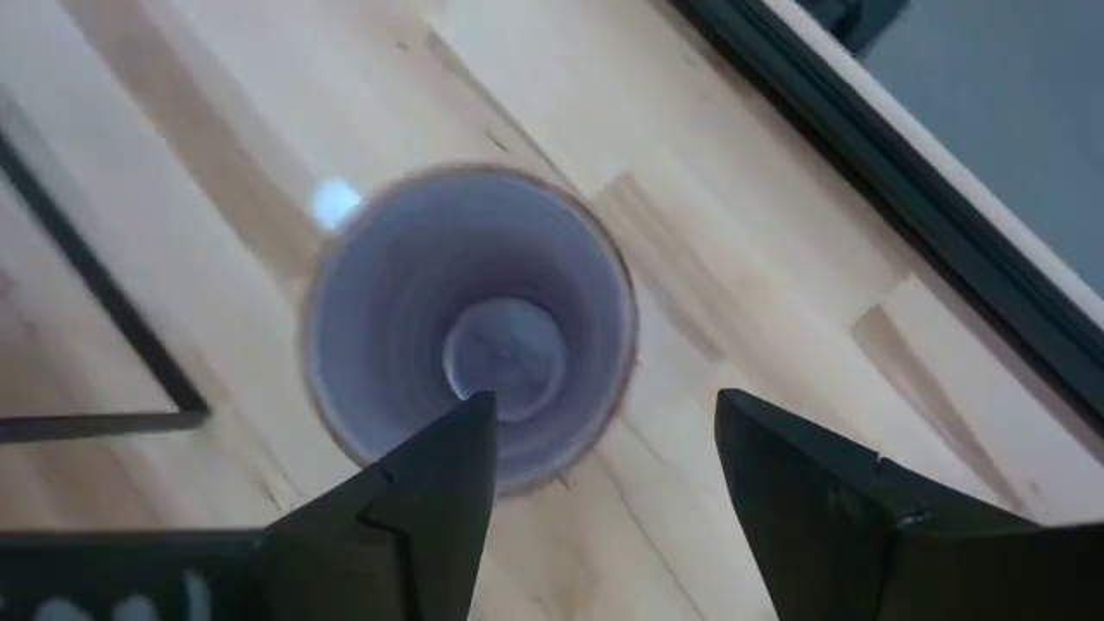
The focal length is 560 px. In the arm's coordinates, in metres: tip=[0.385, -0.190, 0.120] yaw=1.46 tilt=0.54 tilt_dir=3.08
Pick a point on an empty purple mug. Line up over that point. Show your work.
Empty purple mug: at (470, 351)
Where the gripper would land: (599, 411)
Offset right in the image ≈ -0.049 m
Offset up in the image ≈ 0.025 m
Image right, in the arm's axes = (cos(yaw), sin(yaw)) = (cos(1.46), sin(1.46)) = (0.111, 0.994)
Image up, in the arm's axes = (-sin(yaw), cos(yaw)) = (-0.994, 0.111)
Move = offset right × image right + offset up × image up = -0.049 × (0.111, 0.994) + 0.025 × (-0.994, 0.111) = (-0.030, -0.046) m
Goal = tip + move = (0.385, -0.190) + (-0.030, -0.046) = (0.355, -0.236) m
Length of the move = √((-0.030)² + (-0.046)²) = 0.055 m
Lined up before moving (within 0.02 m)? 0.055 ≥ 0.02, so no
